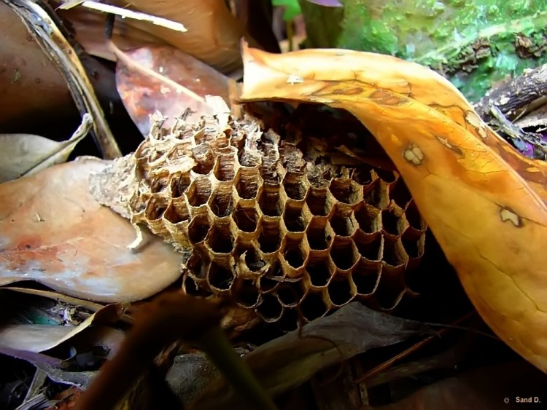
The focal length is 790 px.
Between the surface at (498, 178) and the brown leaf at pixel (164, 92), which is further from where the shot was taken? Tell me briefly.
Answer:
It would be the brown leaf at pixel (164, 92).
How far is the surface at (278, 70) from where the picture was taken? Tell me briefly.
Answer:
It's 17.1 cm away.
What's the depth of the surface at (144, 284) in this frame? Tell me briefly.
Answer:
About 16.8 cm from the camera.
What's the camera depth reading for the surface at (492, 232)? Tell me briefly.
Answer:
Its depth is about 14.5 cm.
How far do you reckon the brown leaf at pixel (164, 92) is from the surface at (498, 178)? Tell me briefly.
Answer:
8.3 cm
